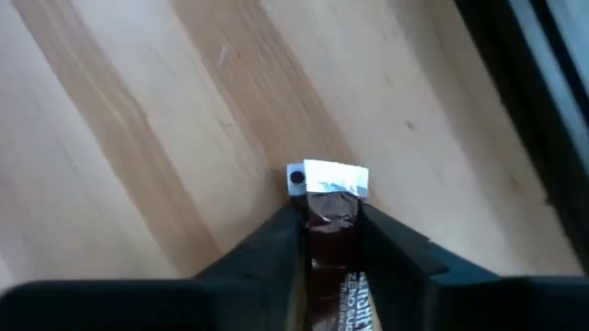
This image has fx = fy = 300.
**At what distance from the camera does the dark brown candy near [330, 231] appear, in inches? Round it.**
3 in

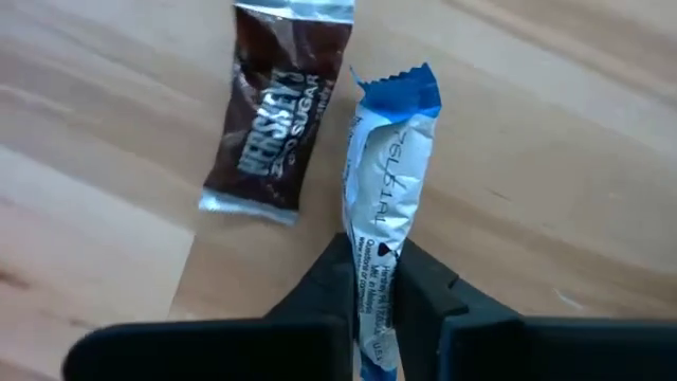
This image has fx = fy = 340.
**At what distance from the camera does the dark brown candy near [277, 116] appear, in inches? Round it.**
4 in

